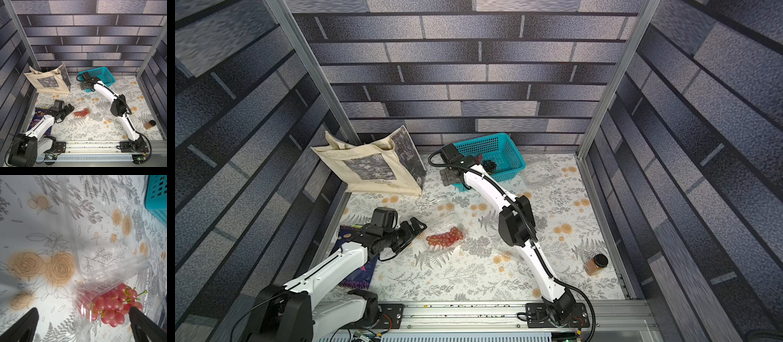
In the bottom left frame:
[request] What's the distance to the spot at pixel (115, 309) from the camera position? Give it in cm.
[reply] about 17.3 cm
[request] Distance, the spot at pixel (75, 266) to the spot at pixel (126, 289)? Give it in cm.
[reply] about 12.4 cm
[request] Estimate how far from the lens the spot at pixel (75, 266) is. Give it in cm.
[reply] about 14.4 cm
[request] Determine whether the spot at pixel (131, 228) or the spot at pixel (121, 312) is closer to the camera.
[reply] the spot at pixel (121, 312)
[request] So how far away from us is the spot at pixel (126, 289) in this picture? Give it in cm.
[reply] about 19.6 cm
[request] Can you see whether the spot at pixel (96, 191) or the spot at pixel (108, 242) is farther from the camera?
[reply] the spot at pixel (108, 242)
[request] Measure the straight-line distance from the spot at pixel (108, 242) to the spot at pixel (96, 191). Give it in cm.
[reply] about 8.2 cm
